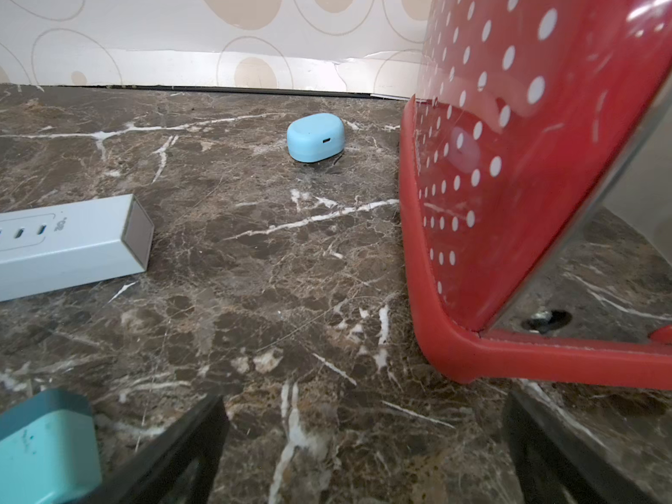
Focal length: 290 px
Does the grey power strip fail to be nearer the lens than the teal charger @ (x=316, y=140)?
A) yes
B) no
B
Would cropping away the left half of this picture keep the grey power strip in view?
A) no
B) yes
A
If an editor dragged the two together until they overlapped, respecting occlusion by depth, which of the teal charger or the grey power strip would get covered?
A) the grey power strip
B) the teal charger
B
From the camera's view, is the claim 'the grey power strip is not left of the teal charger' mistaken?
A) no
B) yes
B
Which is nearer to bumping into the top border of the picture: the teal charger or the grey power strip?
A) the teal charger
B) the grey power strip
A
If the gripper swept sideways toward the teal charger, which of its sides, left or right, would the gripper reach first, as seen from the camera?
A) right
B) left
A
